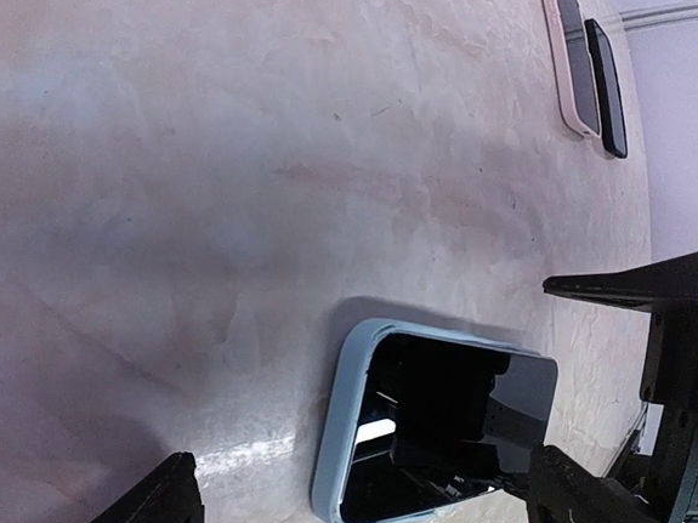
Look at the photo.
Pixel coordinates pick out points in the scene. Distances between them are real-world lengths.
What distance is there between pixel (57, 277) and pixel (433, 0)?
approx. 7.5in
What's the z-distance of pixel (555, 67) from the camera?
approx. 11.1in
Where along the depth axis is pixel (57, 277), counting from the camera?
approx. 3.2in
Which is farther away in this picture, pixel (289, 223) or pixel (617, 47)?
pixel (617, 47)
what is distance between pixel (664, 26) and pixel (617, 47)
approx. 10.1in
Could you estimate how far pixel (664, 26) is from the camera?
approx. 22.7in
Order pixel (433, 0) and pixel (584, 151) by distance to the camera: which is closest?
pixel (433, 0)
